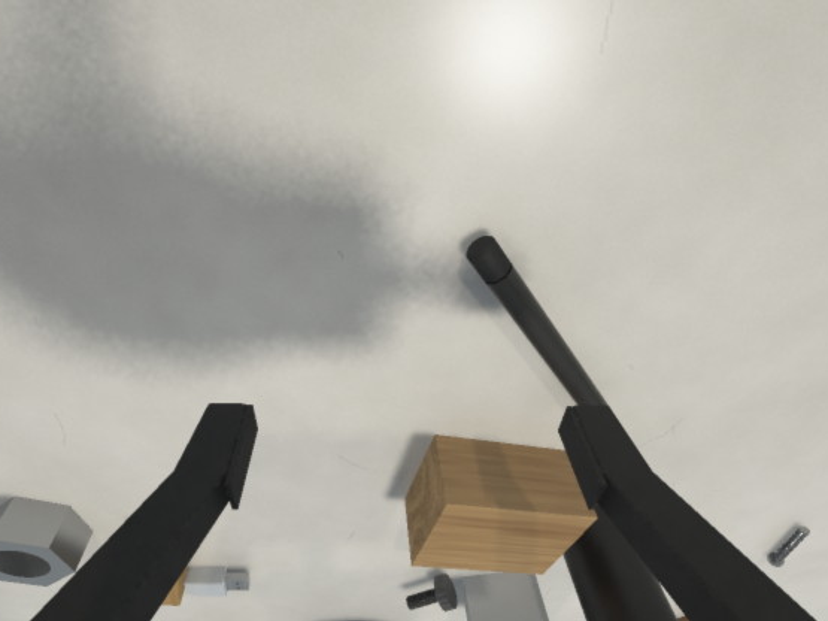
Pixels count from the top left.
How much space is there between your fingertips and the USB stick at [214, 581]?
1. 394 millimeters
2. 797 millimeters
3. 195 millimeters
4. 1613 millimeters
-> 3
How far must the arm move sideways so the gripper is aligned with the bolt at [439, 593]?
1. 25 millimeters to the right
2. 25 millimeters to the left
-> 1
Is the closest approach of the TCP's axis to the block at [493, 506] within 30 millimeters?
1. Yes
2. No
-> 2
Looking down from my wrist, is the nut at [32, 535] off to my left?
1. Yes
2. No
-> 1
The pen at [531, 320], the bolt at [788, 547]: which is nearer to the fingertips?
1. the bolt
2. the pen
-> 2
